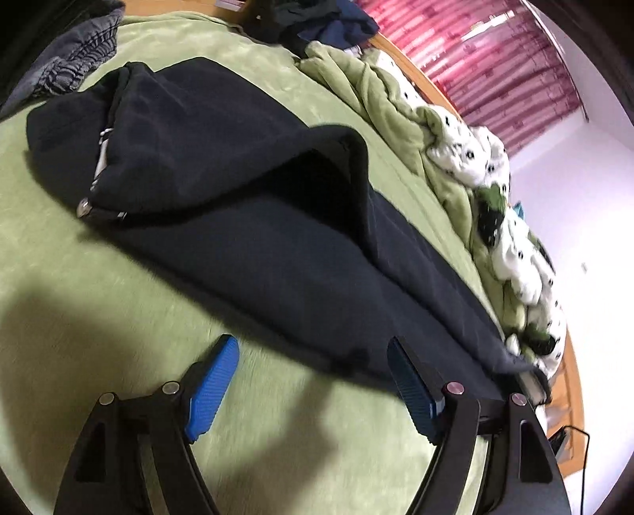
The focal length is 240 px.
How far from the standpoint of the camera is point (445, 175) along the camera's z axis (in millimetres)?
554

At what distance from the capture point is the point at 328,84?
1.474 feet

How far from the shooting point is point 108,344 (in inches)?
2.57

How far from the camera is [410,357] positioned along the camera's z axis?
0.299ft

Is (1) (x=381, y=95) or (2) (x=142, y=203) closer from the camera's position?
(2) (x=142, y=203)

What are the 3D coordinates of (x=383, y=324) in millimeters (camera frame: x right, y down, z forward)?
(49, 33, 162)

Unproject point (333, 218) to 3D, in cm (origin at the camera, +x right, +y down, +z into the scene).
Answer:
(1.5, -4.2, 17.7)

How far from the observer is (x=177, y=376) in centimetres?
7.9

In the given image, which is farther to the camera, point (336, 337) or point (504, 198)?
point (504, 198)

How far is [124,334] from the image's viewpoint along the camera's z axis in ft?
0.23

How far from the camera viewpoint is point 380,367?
143 millimetres

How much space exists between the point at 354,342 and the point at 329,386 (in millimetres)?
29

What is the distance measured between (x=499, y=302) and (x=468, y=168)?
0.46 meters

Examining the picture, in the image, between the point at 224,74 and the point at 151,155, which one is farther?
the point at 224,74

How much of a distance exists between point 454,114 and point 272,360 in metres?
0.97

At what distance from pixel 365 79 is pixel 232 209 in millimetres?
575

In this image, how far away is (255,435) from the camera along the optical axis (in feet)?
0.28
